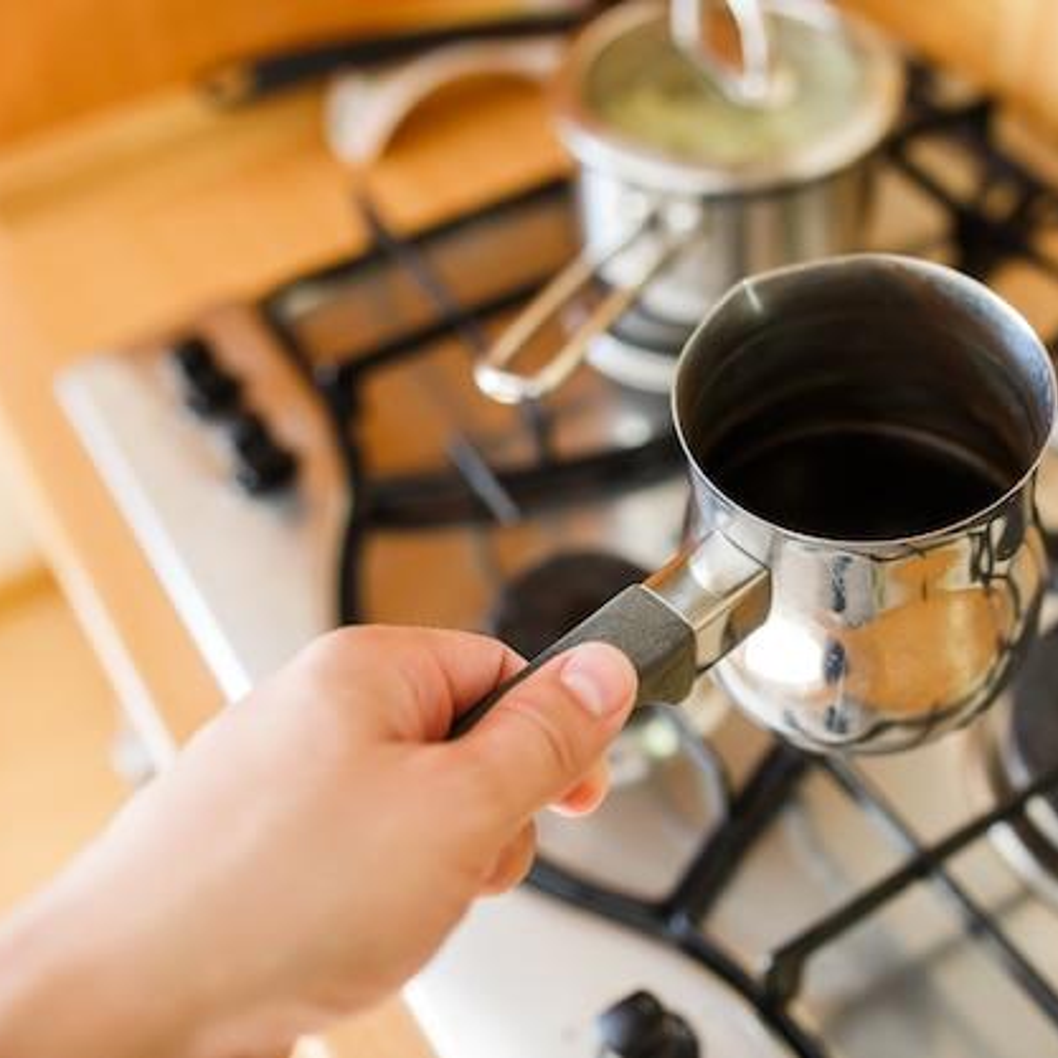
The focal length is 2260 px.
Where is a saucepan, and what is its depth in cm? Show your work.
Position in the image: (846, 508)
Opposite edges: (764, 721), (937, 265)
Span in pixels = √((937 - 764)² + (721 - 265)²) = 488 px
True span ≈ 12.1 cm
Depth = focal length × true span / span in pixels = 2260 × 12.1 / 488 = 56.0 cm
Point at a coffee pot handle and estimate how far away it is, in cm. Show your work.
Position in the image: (666, 625)
Opposite edges: (447, 734), (767, 577)
Span in pixels = √((767 - 447)² + (734 - 577)²) = 356 px
True span ≈ 8.1 cm
Depth = focal length × true span / span in pixels = 2260 × 8.1 / 356 = 51.4 cm
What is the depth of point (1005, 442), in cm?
57.1
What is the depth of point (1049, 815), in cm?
62.3
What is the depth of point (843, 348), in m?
0.580
